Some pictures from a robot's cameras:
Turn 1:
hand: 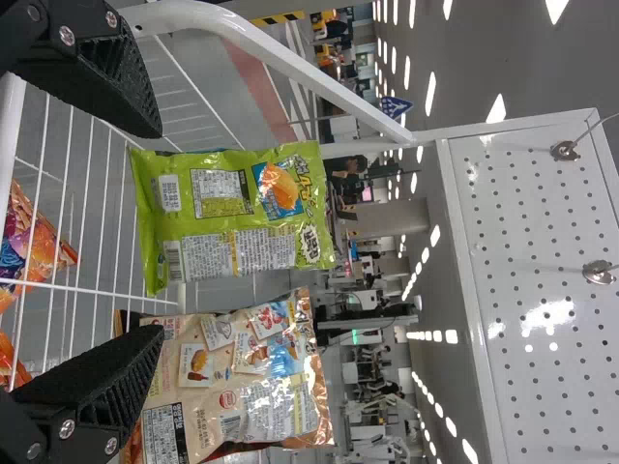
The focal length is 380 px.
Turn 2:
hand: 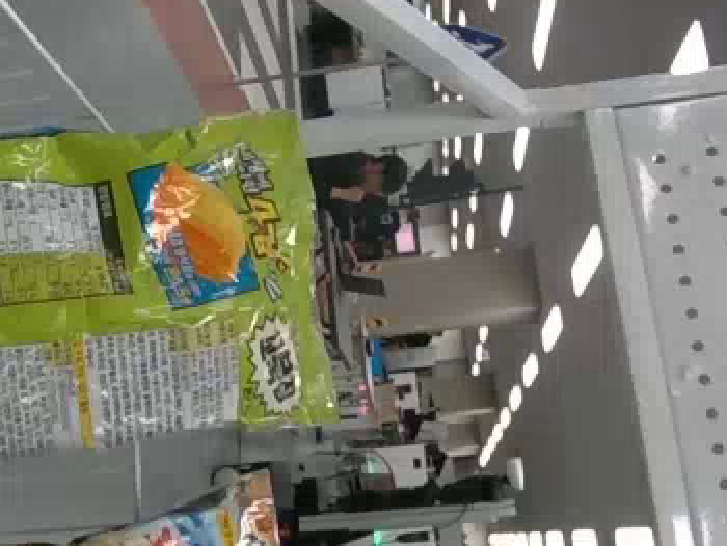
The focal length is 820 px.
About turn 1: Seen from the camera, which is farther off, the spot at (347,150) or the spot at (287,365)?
The spot at (347,150) sits farther back.

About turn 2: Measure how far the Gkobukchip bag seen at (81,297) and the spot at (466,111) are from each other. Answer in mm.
Best guess: 217 mm.

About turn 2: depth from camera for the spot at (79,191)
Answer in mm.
373 mm or so.

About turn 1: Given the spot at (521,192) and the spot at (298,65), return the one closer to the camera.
The spot at (298,65) is nearer.

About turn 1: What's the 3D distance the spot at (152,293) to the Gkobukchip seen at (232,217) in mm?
About 121 mm apart.

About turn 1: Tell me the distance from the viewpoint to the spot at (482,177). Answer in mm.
454 mm.

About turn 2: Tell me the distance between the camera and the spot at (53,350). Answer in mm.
Estimated at 351 mm.

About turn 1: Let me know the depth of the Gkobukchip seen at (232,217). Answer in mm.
Close to 429 mm.

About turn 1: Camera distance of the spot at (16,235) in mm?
Its depth is about 441 mm.

